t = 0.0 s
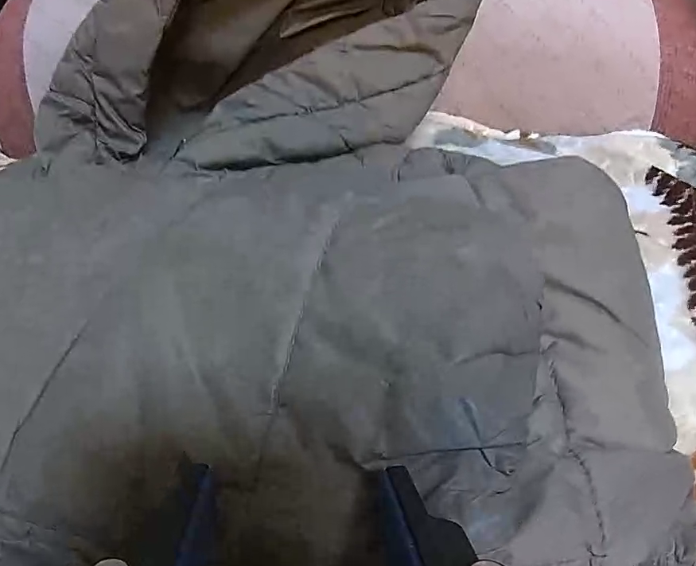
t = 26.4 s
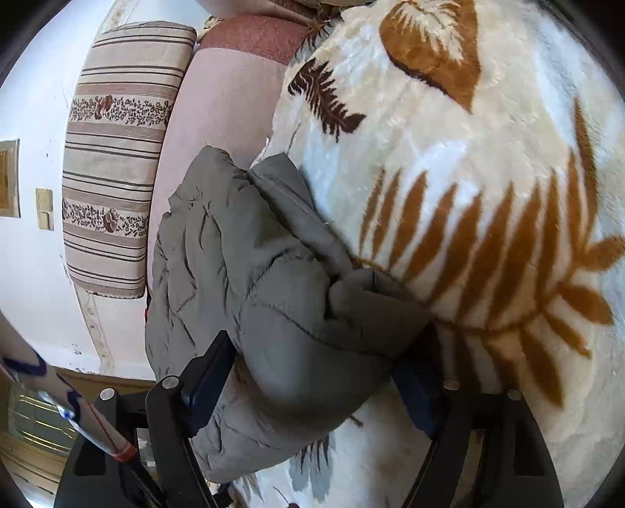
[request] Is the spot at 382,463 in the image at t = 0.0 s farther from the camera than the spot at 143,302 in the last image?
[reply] No.
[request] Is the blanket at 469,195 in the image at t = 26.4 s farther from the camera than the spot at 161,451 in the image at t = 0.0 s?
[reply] No.
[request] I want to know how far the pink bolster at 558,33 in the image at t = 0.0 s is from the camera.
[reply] 14.8 in.
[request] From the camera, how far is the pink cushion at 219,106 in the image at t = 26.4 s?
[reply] 13.0 in.
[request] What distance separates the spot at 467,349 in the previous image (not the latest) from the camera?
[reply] 5.4 in.
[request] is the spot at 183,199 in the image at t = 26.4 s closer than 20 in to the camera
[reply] Yes.
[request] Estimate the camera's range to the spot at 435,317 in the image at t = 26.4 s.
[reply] 3.9 in.
